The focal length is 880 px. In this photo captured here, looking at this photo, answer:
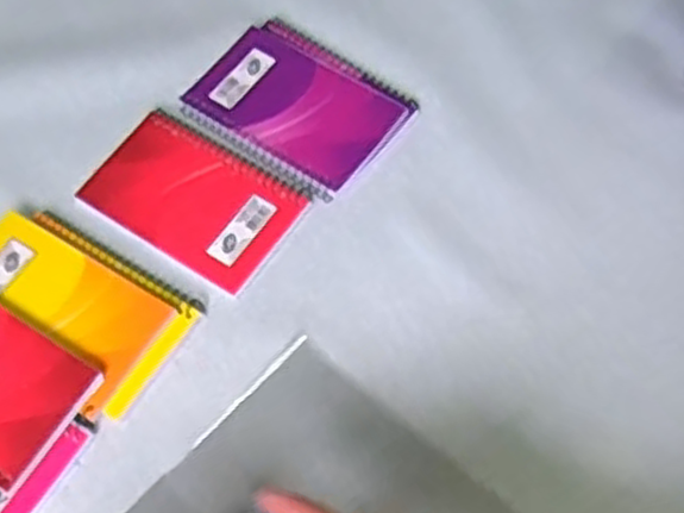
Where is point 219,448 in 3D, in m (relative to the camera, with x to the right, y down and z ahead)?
(-0.068, 0.106, 0.482)

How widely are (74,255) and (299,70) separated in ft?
0.64

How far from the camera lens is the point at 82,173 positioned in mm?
571

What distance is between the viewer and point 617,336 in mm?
517

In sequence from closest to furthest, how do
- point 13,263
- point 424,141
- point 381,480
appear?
point 381,480, point 13,263, point 424,141

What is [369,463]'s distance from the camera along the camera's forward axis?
0.48 m

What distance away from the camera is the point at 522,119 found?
587 mm

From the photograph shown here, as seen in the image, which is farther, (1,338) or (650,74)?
(650,74)

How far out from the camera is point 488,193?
0.56 metres

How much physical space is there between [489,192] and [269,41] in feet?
0.61

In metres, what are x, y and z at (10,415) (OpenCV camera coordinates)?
(-0.185, 0.089, 0.480)

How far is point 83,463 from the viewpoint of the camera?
1.569ft

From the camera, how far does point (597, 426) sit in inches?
19.33

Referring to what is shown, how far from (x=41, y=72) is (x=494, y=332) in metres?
0.36

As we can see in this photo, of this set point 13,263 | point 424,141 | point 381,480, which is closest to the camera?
point 381,480

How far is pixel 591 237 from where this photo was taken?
1.779 feet

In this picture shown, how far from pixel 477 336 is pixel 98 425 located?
22.3 centimetres

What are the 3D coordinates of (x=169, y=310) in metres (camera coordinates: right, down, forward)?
(-0.102, 0.032, 0.518)

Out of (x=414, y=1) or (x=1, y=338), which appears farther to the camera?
(x=414, y=1)

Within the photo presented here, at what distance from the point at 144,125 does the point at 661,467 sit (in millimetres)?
380

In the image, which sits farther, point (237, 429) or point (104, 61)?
point (104, 61)

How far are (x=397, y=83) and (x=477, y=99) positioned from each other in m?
0.06

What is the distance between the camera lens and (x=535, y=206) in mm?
553
